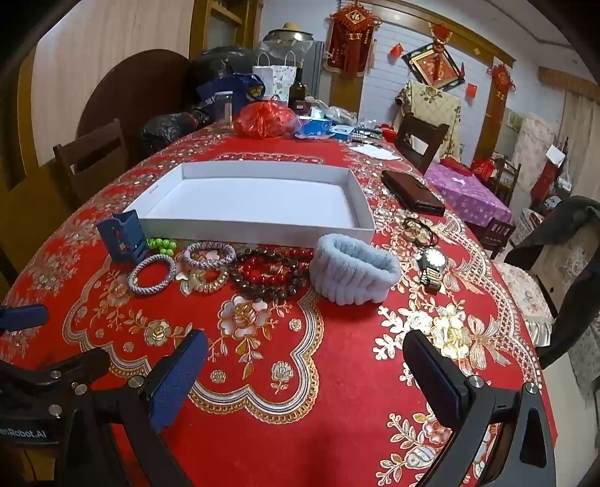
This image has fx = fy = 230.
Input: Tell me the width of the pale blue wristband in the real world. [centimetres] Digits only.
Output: 7
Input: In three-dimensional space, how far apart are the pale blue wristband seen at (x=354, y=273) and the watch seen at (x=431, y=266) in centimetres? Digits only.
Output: 13
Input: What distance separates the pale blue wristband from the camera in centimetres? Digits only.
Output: 19
